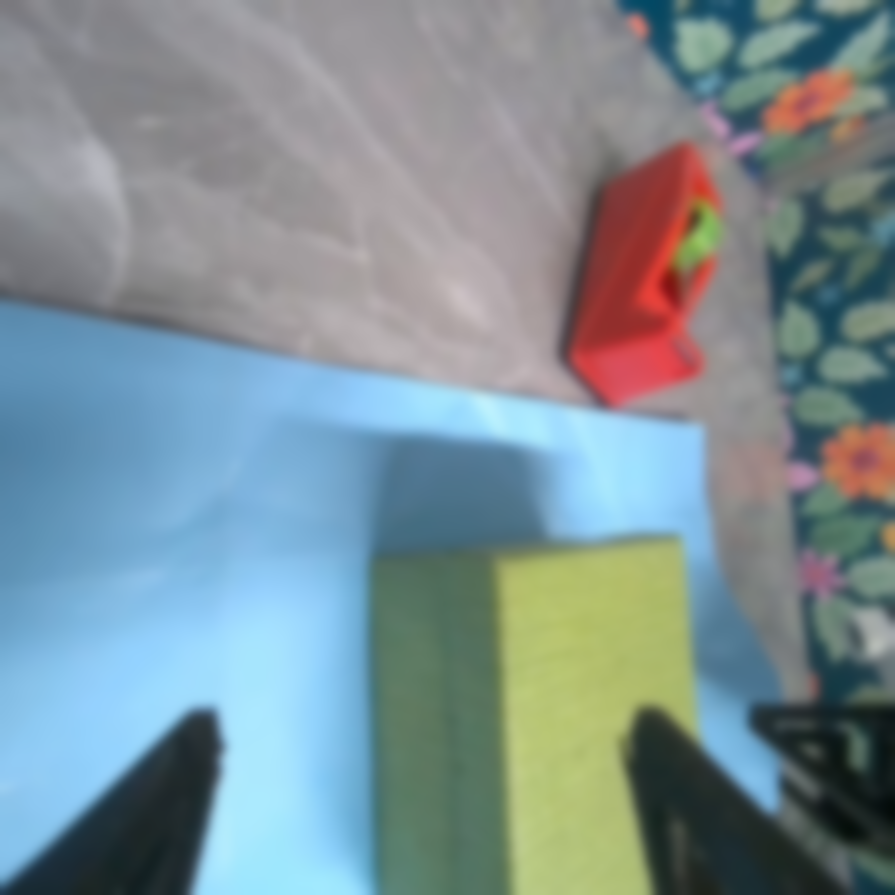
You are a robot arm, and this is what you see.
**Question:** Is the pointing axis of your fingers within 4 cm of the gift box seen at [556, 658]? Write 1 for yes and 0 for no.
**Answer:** 0

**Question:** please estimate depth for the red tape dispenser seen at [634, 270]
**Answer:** About 31.0 cm.

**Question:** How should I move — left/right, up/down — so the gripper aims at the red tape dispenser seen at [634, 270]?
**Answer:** Right by 13.0 cm / up by 4.2 cm.

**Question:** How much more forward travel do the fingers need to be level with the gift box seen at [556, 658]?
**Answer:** About 5.8 cm.

